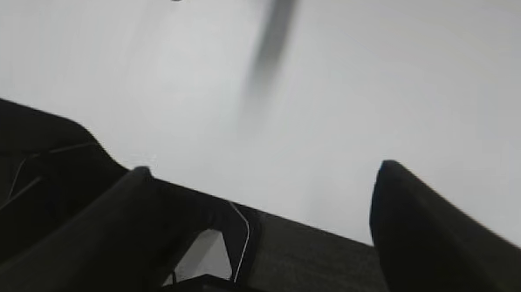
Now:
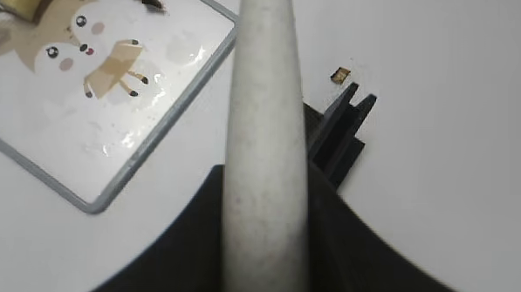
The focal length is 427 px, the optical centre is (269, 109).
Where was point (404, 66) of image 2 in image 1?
out of view
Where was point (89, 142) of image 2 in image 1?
out of view
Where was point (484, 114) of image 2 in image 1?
out of view
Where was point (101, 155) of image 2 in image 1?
out of view
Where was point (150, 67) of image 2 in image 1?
out of view
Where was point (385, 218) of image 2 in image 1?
out of view
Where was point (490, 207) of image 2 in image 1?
out of view
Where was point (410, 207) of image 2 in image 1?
out of view
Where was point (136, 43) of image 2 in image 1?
out of view
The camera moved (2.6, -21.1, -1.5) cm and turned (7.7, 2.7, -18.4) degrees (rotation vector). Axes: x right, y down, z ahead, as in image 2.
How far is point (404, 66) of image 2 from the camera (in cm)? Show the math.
Same point in image 1: out of view, so can't triangulate
Depth by eye ≈ 42.2 cm
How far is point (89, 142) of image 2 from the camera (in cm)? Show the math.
Same point in image 1: out of view, so can't triangulate
Depth by eye ≈ 37.8 cm
